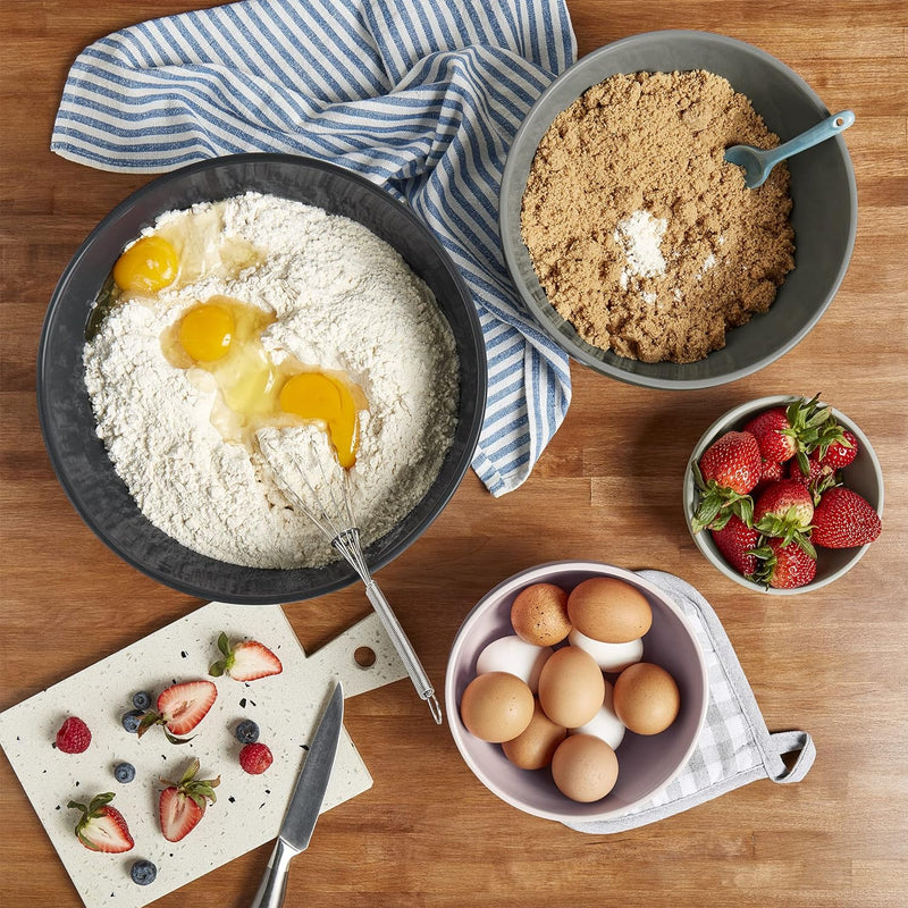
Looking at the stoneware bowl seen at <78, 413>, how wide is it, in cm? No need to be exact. About 30 centimeters.
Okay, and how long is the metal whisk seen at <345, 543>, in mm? About 233 millimeters.
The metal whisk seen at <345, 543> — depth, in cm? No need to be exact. About 85 centimeters.
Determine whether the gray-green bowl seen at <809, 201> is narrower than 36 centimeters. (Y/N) Y.
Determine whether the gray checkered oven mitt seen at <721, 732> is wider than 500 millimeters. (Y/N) N.
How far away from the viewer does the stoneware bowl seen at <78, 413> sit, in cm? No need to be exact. About 87 centimeters.
